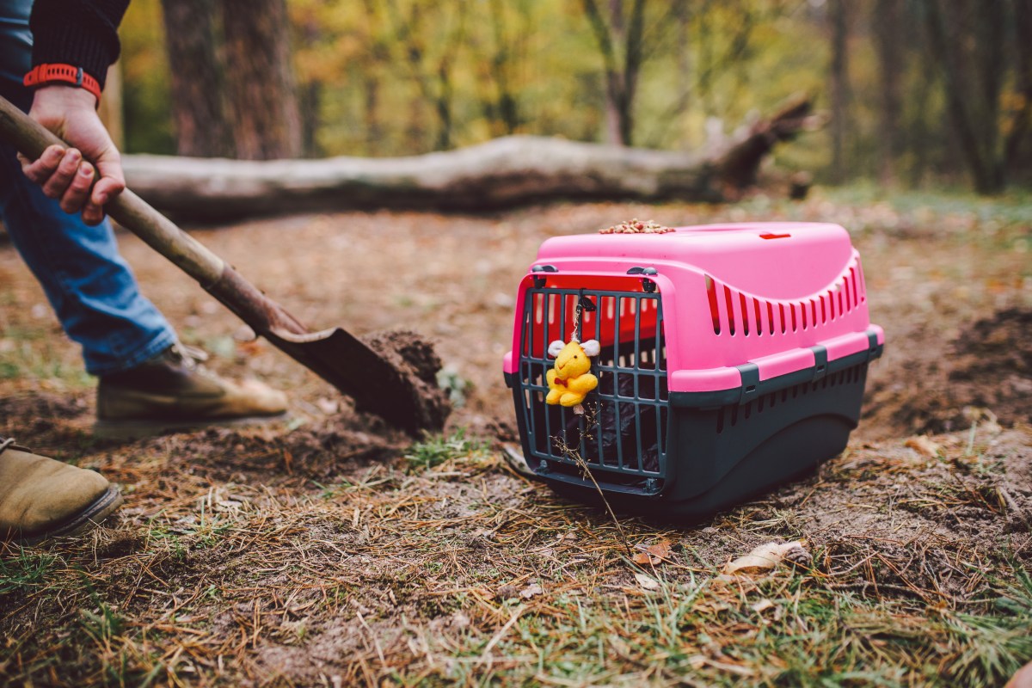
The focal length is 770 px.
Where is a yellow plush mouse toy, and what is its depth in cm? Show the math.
Pixel: (571, 371)
Edges: (562, 404), (579, 341)
Size in the image = √((579 − 562)² + (404 − 341)²) = 65 px
True size ≈ 7.6 cm
Distance from the camera = focal length × true size / size in the image = 770 × 7.6 / 65 = 90.0 cm
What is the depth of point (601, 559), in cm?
87.4
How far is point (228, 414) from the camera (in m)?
1.326
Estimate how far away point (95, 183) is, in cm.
99.9
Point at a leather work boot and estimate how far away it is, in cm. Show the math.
Pixel: (179, 397)
Edges: (98, 399), (285, 395)
Size in the image = √((285 − 98)² + (399 − 395)²) = 187 px
True size ≈ 31.3 cm
Distance from the camera = focal length × true size / size in the image = 770 × 31.3 / 187 = 128.9 cm
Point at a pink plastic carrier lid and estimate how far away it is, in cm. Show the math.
Pixel: (723, 297)
Edges: (522, 282), (866, 310)
Size in the image = √((866 − 522)² + (310 − 282)²) = 345 px
True size ≈ 41.3 cm
Distance from the camera = focal length × true size / size in the image = 770 × 41.3 / 345 = 92.2 cm
